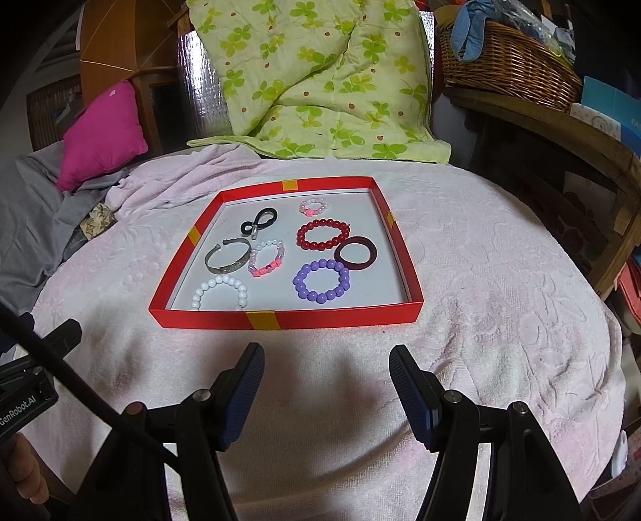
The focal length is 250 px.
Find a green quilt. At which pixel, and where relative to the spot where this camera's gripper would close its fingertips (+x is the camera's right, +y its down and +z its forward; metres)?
(321, 80), offset (-0.014, -0.730, 0.507)

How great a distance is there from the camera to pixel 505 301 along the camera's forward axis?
23.2 cm

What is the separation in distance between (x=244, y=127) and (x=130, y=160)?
0.43m

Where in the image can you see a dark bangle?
(355, 253)

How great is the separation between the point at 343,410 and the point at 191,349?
0.15m

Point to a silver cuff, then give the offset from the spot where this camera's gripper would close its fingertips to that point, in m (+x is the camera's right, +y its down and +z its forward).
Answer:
(226,259), offset (-0.123, -0.065, 0.160)

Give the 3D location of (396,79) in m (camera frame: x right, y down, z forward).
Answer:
(0.249, -0.710, 0.614)

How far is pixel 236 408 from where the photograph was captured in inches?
2.96

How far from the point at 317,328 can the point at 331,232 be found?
14.2cm

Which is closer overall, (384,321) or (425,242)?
(384,321)

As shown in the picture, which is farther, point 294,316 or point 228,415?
point 294,316

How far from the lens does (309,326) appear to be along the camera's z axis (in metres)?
0.21

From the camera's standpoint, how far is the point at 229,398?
7.3cm

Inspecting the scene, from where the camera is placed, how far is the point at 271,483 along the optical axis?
12.7 centimetres

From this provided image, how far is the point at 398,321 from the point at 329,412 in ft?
0.33

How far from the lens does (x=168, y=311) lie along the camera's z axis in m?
0.20

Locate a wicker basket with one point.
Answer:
(509, 64)

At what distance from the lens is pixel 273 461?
140 millimetres

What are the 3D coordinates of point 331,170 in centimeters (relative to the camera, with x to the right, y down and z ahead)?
(1.5, -25.0, 51.0)

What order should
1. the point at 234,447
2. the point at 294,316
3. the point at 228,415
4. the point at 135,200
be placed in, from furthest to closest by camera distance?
the point at 135,200, the point at 294,316, the point at 234,447, the point at 228,415

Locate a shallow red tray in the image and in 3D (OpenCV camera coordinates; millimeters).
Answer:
(281, 320), at (-37, 32, 206)

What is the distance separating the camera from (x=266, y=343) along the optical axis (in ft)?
0.69
